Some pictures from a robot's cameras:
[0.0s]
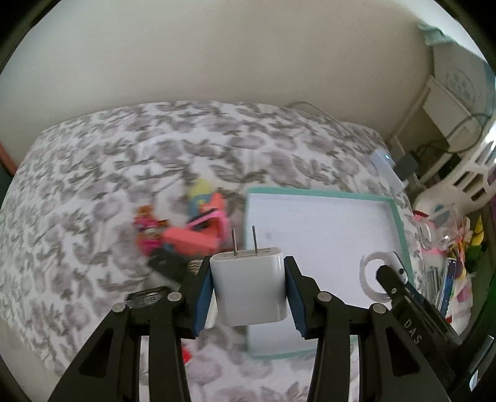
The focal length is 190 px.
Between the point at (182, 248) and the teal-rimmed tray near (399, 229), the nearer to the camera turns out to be the point at (182, 248).
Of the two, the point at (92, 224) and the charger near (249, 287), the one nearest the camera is the charger near (249, 287).
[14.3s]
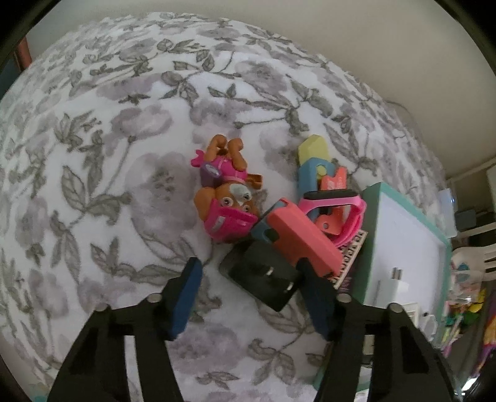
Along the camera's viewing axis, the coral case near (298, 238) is 12cm out.
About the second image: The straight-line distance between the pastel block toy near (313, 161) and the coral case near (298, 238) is 8cm.
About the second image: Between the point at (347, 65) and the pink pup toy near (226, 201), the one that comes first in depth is the pink pup toy near (226, 201).
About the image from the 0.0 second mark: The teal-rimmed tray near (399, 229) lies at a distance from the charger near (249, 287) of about 34cm.
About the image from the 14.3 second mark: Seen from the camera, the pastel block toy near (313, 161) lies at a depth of 17cm.
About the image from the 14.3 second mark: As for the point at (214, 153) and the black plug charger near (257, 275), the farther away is the point at (214, 153).
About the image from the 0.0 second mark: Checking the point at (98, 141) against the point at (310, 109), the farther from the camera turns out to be the point at (310, 109).
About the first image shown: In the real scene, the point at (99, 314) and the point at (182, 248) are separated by 18cm, point to point.
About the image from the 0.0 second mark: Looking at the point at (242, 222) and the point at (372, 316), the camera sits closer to the point at (372, 316).
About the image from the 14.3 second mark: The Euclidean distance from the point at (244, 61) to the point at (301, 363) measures 37cm.
